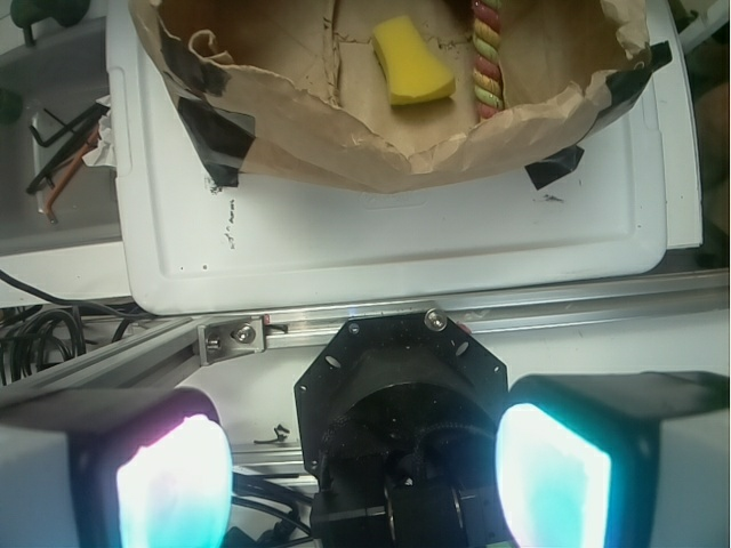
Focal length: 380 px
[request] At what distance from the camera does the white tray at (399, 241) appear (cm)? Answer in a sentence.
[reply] It's 27 centimeters away.
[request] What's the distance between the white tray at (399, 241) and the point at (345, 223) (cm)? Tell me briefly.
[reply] About 4 centimeters apart.
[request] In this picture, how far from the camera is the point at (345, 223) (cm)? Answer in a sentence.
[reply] That's 27 centimeters.
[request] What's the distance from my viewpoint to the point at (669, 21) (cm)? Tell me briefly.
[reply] Somewhere near 26 centimeters.
